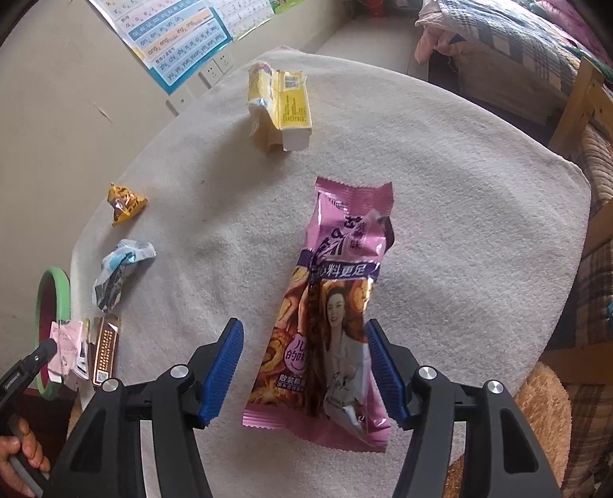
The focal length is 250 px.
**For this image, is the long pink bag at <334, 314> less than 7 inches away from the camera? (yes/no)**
Yes

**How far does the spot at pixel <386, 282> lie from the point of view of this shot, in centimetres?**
14.8 centimetres

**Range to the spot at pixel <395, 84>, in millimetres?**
223 millimetres

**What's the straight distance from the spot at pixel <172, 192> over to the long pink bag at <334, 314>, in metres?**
0.242 metres

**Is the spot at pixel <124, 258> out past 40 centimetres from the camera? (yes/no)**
No

